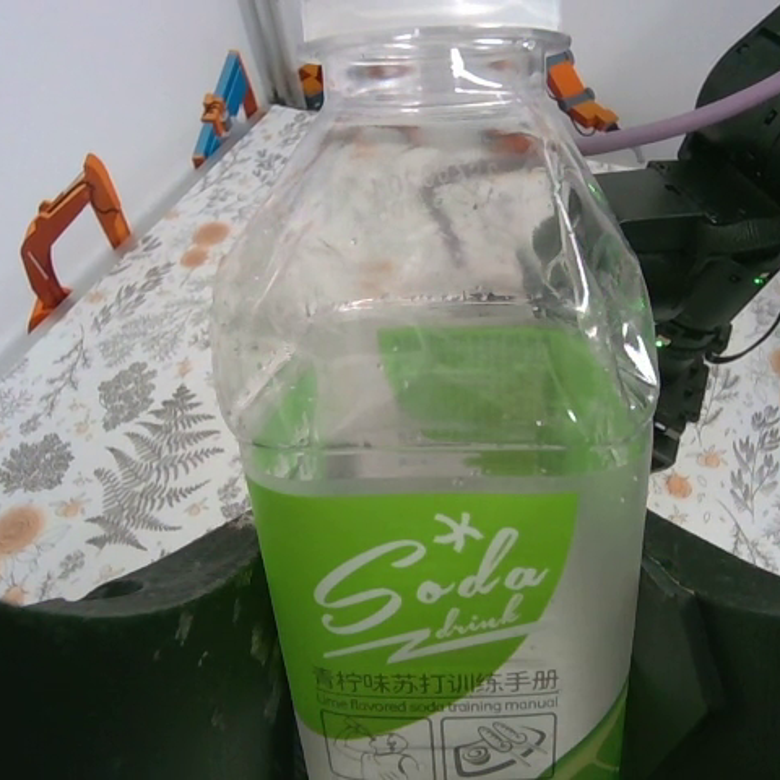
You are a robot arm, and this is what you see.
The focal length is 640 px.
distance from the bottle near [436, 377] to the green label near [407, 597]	0.027 m
